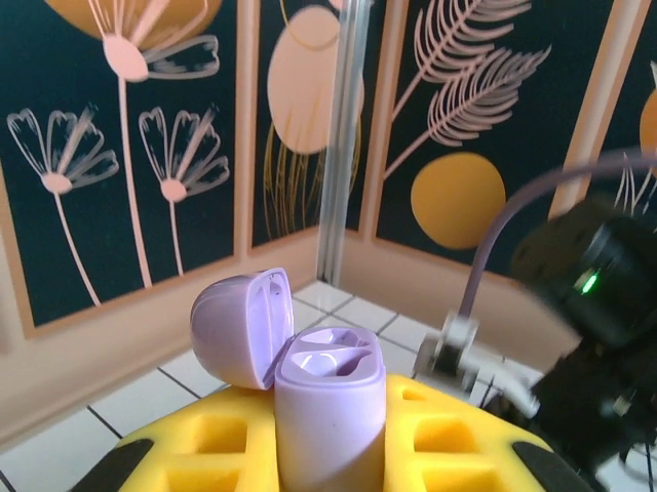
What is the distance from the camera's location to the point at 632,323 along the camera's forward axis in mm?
212

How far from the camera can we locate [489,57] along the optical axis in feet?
2.158

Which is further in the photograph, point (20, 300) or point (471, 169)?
point (471, 169)

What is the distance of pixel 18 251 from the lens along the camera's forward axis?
427 mm

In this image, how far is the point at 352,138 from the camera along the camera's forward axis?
83.1 centimetres

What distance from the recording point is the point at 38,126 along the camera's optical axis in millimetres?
409

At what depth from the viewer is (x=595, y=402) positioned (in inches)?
9.17

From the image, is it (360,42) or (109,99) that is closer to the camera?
(109,99)

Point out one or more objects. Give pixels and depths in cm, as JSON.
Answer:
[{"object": "purple case", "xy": [326, 400], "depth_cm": 6.8}]

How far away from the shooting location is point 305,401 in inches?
2.69

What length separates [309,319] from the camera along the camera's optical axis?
745 mm

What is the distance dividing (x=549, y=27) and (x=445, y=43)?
16.0 cm

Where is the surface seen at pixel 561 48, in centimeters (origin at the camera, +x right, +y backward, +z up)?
(35.0, -59.9, 29.8)

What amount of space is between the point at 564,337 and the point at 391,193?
0.407 metres

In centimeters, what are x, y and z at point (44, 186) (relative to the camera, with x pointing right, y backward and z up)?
(-30.1, -42.9, 6.7)

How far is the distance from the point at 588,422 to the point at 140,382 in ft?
1.722

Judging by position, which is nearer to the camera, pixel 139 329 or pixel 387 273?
pixel 139 329

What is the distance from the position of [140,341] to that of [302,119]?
465 mm
